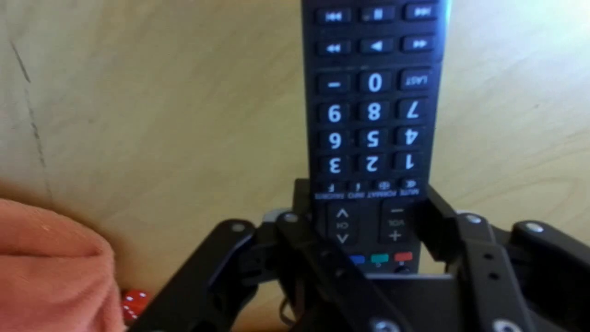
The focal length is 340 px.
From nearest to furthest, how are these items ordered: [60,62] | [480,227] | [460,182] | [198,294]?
[198,294]
[480,227]
[60,62]
[460,182]

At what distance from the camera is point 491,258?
3.72 inches

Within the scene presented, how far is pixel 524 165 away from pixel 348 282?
0.699ft

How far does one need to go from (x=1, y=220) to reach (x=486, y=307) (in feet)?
0.899

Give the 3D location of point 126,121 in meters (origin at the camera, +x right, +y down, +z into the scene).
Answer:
(-0.110, -0.029, 0.217)

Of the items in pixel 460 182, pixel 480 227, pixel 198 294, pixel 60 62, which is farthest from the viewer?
pixel 460 182

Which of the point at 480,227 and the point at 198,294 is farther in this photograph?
the point at 480,227

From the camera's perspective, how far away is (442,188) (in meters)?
0.242

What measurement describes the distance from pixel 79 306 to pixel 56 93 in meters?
0.141

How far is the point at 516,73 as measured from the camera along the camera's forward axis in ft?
0.697

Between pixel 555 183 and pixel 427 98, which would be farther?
pixel 555 183

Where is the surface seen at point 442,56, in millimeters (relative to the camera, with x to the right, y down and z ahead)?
(52, -39, 121)

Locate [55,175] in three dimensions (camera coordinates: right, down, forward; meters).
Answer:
(-0.164, 0.006, 0.229)

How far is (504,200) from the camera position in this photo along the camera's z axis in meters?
0.247

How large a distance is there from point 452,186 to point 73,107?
258mm

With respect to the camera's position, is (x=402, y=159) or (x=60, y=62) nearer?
(x=402, y=159)

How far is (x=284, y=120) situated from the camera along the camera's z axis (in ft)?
0.721

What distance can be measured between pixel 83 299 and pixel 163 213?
0.076 metres

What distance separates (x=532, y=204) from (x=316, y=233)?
214 mm

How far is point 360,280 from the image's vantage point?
8.5cm

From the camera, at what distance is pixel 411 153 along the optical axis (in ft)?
0.436

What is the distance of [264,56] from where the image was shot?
204mm

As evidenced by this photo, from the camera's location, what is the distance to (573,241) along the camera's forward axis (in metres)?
0.111
